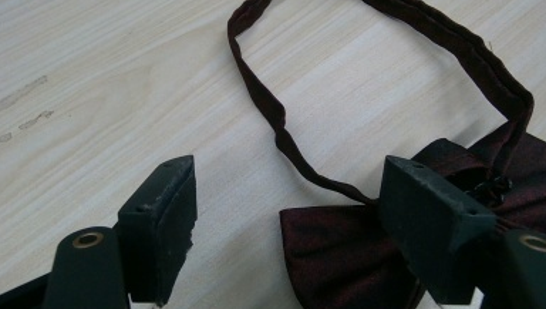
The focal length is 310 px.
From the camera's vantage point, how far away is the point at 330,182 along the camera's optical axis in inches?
5.31

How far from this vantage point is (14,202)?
0.462 feet

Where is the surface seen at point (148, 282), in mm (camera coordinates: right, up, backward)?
(-28, -29, -69)

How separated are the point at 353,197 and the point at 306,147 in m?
0.032

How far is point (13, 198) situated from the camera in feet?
0.465

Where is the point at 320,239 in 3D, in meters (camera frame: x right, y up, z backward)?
(0.016, -0.028, -0.102)

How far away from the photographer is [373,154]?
144mm

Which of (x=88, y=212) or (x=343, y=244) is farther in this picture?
(x=88, y=212)

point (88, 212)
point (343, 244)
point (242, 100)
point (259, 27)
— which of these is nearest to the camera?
point (343, 244)

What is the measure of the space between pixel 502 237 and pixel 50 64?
22.4cm

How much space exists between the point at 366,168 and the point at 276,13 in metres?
0.111

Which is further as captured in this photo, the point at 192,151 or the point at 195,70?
the point at 195,70

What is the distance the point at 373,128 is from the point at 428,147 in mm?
30

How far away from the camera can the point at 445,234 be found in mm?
69

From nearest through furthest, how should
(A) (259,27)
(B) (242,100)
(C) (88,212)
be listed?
(C) (88,212) → (B) (242,100) → (A) (259,27)

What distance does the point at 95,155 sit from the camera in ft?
0.492

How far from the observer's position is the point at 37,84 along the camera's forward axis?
0.564 feet

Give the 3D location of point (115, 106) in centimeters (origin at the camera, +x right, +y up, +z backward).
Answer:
(-8.4, 2.6, -16.3)

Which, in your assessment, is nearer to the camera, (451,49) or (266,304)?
(266,304)

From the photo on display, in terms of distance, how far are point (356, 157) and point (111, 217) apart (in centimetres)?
11.4

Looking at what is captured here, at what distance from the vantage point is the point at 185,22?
18.8 cm

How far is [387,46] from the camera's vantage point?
172 millimetres

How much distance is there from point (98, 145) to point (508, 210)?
0.172 metres
